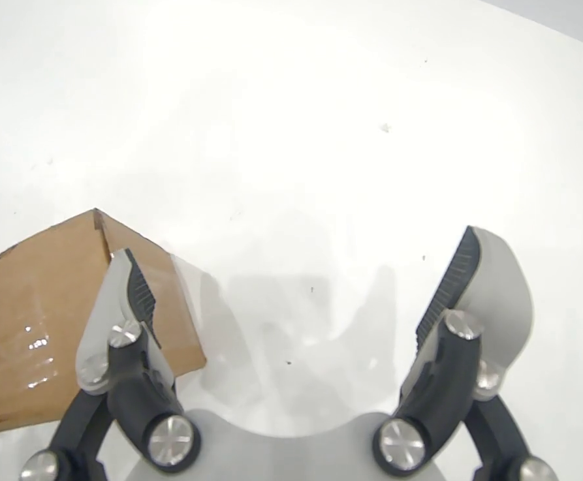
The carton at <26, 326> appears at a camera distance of 11.4 centimeters.
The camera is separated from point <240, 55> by 27.8 centimeters.
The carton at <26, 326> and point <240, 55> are 26.7 centimeters apart.
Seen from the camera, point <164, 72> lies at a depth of 27.7 centimeters.
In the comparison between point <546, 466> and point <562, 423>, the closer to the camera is point <546, 466>.
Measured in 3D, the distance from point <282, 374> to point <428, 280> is 11.0 centimeters.
